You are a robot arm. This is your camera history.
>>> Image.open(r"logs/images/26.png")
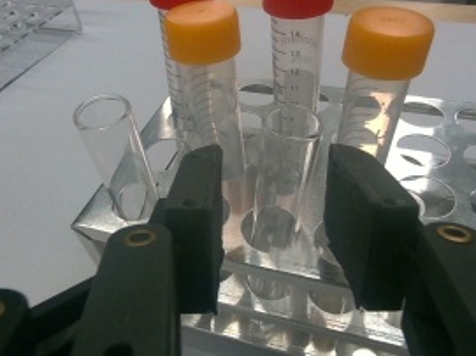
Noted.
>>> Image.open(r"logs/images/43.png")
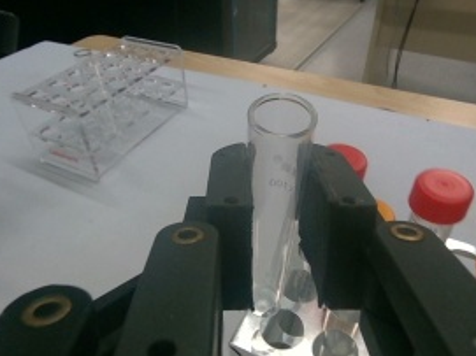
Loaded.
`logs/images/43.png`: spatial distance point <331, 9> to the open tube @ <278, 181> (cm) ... 329
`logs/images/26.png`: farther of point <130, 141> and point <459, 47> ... point <459, 47>
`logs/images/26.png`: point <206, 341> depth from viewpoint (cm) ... 17
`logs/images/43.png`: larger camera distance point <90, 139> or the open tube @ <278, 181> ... point <90, 139>
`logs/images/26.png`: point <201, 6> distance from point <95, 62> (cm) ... 28
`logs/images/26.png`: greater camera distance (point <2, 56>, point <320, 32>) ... point <2, 56>
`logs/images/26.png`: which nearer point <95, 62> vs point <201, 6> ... point <201, 6>
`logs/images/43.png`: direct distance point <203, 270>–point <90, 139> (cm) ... 31
